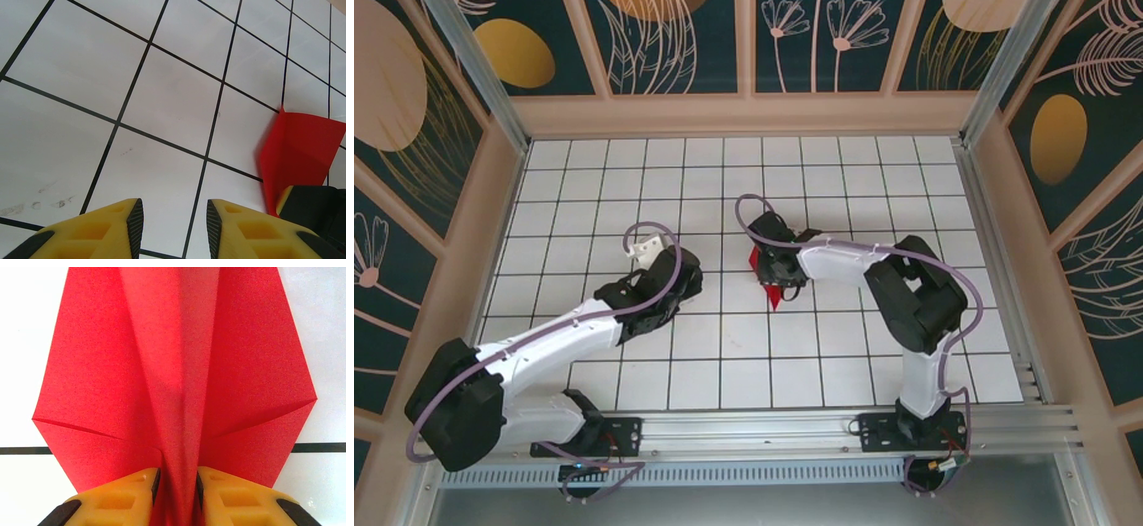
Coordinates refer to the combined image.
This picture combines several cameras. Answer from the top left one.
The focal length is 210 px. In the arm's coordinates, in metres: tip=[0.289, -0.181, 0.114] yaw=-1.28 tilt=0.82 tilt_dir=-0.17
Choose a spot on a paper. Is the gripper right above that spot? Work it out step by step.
Paper: at (300, 151)
Spot straight below the gripper: (122, 197)
Error right in the image: about 0.237 m
Error up in the image: about 0.055 m
Image right, in the arm's axes = (cos(yaw), sin(yaw)) = (cos(-1.28), sin(-1.28)) = (0.287, -0.958)
Image up, in the arm's axes = (-sin(yaw), cos(yaw)) = (0.958, 0.287)
Move = error right * image right + error up * image up = 0.237 * (0.287, -0.958) + 0.055 * (0.958, 0.287) = (0.121, -0.211) m
New position = tip + move = (0.289, -0.181) + (0.121, -0.211) = (0.410, -0.392) m
Distance to move = sqrt(0.121^2 + (-0.211)^2) = 0.243 m
Lined up (within 0.02 m)? 0.243 >= 0.02, so no
